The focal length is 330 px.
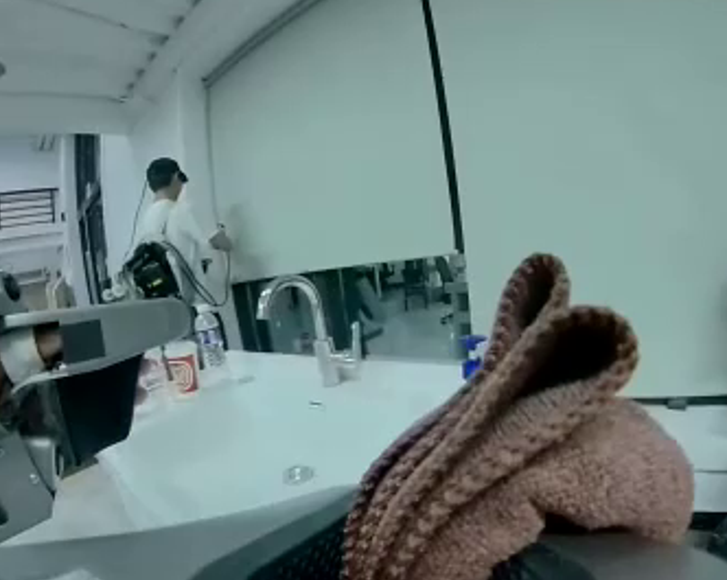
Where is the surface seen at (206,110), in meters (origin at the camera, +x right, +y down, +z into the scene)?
(-1.162, -1.316, 2.235)

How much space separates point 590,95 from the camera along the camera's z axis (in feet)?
2.968

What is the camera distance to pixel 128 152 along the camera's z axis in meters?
2.798

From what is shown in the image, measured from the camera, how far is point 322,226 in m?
1.703

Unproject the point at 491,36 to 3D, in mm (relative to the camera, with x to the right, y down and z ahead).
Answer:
(456, -998, 1062)

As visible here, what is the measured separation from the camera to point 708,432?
687 mm

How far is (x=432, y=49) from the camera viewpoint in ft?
3.999

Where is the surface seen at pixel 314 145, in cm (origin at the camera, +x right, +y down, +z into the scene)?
(-26.3, -74.4, 166.6)

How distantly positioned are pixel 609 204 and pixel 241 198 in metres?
1.995

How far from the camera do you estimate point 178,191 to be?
1720 millimetres

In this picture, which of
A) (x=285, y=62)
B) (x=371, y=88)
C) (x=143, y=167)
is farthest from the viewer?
(x=143, y=167)

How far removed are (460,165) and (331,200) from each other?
2.226 feet

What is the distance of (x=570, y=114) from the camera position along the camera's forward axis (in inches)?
37.73

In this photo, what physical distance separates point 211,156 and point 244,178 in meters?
0.469

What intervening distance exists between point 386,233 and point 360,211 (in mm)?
177

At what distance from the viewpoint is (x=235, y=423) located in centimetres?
61.3

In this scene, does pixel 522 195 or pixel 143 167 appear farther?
pixel 143 167

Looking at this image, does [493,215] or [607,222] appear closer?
[607,222]

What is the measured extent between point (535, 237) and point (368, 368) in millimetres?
798

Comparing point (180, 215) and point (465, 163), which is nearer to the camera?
point (465, 163)

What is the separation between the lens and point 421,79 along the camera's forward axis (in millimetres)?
1273

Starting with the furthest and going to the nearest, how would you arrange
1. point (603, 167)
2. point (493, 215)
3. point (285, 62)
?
point (285, 62) → point (493, 215) → point (603, 167)

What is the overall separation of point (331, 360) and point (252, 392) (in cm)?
22.9
